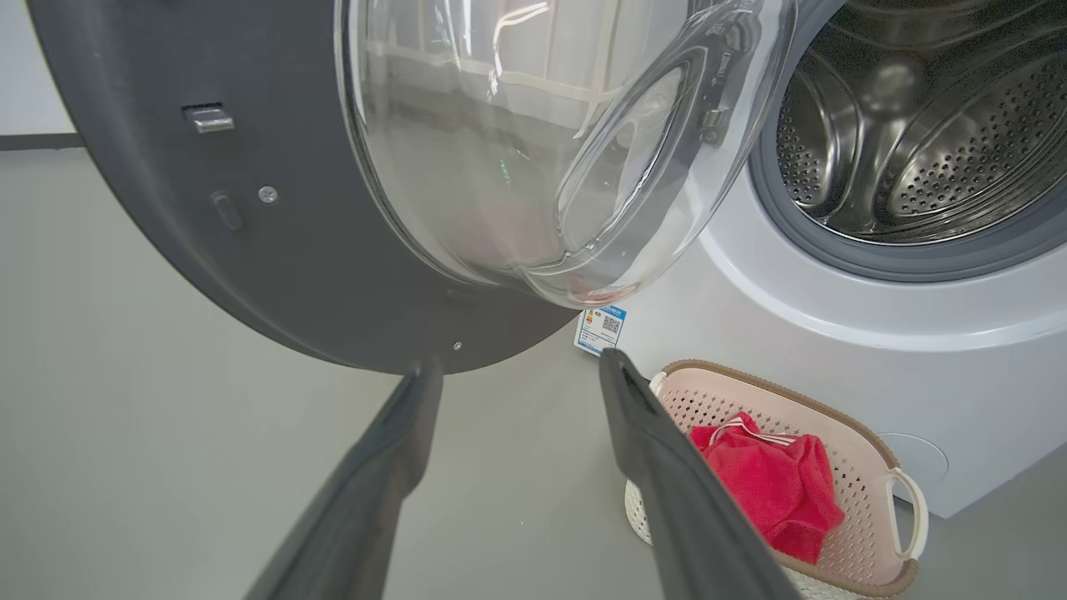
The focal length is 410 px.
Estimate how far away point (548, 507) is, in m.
0.484
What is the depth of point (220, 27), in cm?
12.0
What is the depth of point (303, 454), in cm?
50.0
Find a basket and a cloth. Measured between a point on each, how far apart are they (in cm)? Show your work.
Basket: at (864, 569), depth ≈ 38.9 cm
Cloth: at (772, 469), depth ≈ 39.4 cm
Offset in the image plane ≈ 14.4 cm
Depth offset = 39.4 - 38.9 = 0.5 cm
Straight-line distance = √(offset in the image plane² + depth offset²) = √(14.4² + 0.5²) = 14.4 cm
